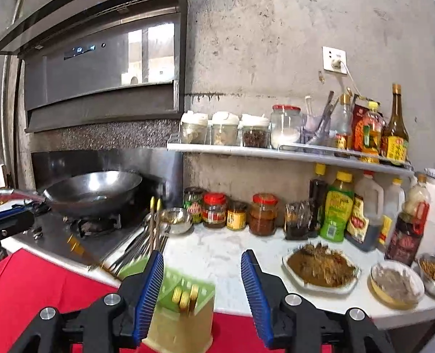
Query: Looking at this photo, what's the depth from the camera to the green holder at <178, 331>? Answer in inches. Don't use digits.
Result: nine inches
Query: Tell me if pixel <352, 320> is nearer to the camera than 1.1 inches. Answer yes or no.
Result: no
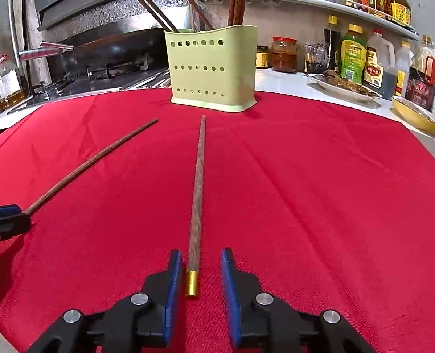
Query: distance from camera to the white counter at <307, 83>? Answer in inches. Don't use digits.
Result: twenty-three inches
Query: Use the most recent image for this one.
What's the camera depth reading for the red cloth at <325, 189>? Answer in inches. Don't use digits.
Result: seven inches
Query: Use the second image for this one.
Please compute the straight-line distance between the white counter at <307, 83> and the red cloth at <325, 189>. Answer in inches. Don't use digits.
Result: twenty-one inches
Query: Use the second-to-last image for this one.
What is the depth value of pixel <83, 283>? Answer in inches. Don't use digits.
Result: sixteen inches
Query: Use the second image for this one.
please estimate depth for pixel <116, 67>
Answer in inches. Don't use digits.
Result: twenty-five inches
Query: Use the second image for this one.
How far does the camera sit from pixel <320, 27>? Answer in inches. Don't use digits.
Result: twenty-five inches
